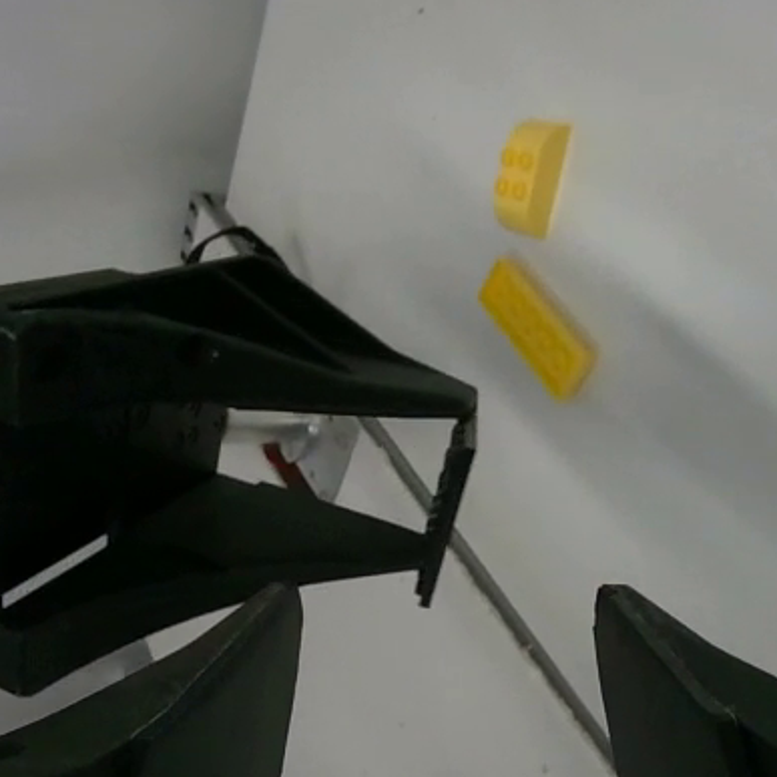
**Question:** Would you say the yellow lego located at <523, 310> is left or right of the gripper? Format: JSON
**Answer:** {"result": "right"}

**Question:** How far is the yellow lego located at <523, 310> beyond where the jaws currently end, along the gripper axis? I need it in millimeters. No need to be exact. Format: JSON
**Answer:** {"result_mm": 299}

